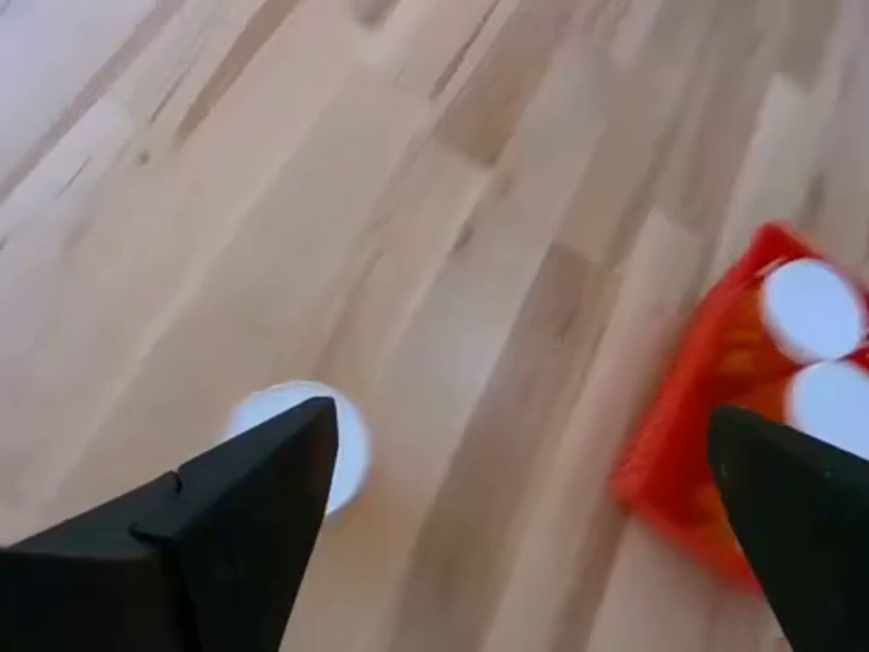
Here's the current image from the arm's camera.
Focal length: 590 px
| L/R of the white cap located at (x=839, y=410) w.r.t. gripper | right |
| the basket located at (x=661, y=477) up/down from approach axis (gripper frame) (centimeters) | down by 7 |
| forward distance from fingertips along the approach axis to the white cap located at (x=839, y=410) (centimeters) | 11 |
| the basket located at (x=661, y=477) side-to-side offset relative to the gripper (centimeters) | right by 6 |
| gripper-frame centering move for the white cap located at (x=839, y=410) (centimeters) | right by 14, then down by 6 |
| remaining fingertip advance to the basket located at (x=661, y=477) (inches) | 4 |
